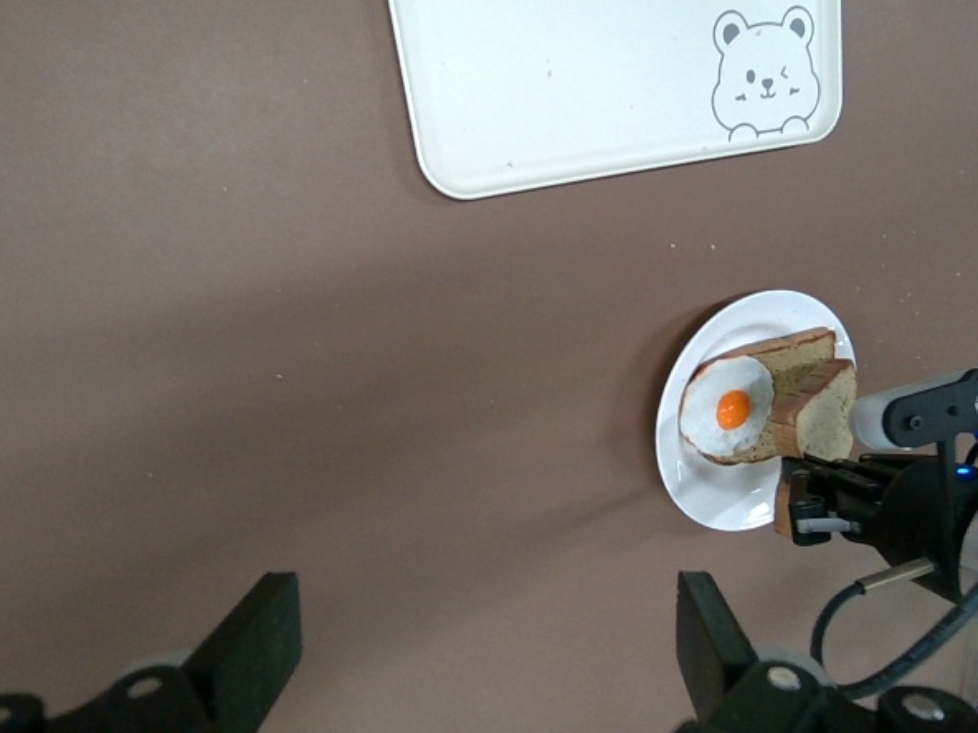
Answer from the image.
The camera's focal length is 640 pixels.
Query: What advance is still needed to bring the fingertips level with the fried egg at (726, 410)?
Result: 15.3 in ahead.
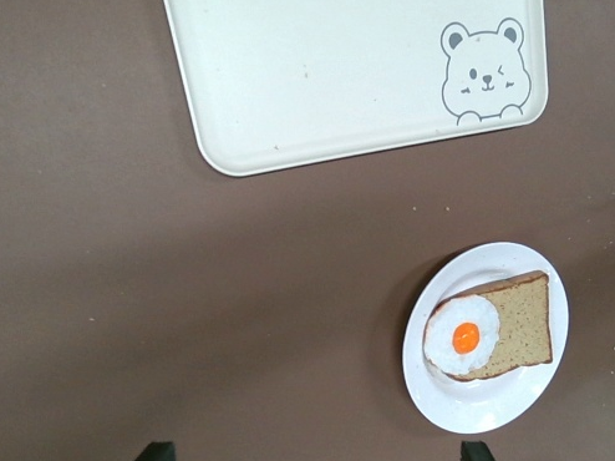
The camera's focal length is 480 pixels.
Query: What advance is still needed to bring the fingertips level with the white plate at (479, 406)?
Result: 15.4 in ahead.
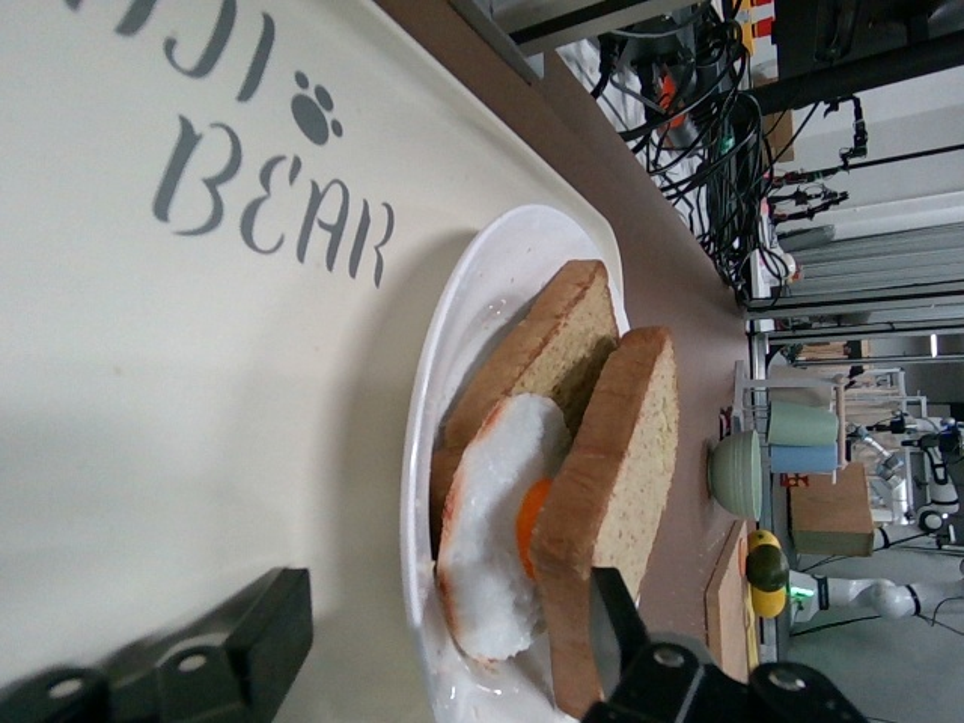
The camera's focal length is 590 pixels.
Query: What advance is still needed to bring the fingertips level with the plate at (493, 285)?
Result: 2.6 in ahead.
